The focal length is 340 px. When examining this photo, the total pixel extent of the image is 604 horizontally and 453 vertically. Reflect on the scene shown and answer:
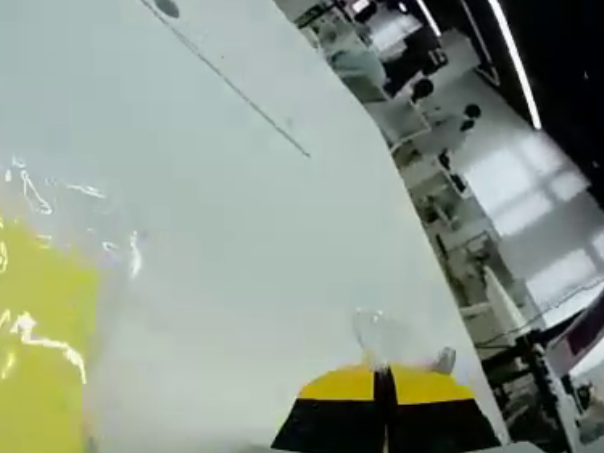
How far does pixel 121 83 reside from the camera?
199 millimetres

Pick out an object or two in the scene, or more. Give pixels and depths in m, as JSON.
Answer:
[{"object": "white desk", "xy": [234, 191], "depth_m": 0.256}]

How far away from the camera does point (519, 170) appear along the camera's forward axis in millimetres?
4382

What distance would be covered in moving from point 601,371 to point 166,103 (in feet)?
15.18

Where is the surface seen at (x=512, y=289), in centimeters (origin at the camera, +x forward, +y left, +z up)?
(380.0, -270.5, -87.9)

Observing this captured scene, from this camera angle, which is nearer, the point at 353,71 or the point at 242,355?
the point at 242,355

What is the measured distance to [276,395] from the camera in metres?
0.18

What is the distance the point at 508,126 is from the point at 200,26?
5.85 metres

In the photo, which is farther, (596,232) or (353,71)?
(596,232)

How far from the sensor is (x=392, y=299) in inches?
15.25

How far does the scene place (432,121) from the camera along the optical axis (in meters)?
3.19

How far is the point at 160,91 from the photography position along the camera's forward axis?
23.4cm

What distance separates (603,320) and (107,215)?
94.0 cm

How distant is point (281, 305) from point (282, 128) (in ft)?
0.77

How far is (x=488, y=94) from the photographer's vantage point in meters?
5.21

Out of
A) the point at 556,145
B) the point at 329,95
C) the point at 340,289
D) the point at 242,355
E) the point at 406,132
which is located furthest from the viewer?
the point at 556,145

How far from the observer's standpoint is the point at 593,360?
8.955ft

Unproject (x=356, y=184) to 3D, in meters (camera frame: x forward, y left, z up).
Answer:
(0.524, -0.085, 0.065)
